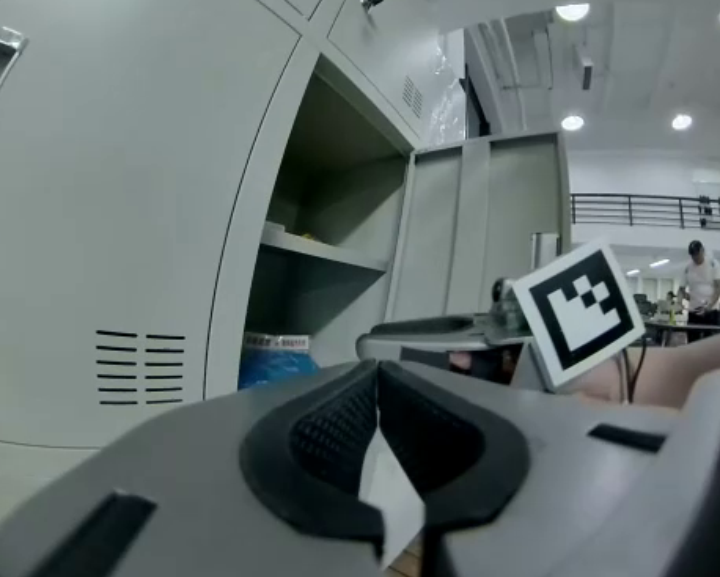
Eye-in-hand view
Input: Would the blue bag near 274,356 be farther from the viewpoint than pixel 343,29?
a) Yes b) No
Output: a
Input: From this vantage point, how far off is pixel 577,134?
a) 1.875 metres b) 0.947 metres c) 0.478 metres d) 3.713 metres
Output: d
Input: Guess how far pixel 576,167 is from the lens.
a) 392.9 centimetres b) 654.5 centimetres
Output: a
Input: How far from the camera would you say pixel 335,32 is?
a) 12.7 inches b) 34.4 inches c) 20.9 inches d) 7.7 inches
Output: d
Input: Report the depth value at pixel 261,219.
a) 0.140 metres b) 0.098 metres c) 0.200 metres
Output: c
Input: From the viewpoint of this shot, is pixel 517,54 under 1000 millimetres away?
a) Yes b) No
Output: b
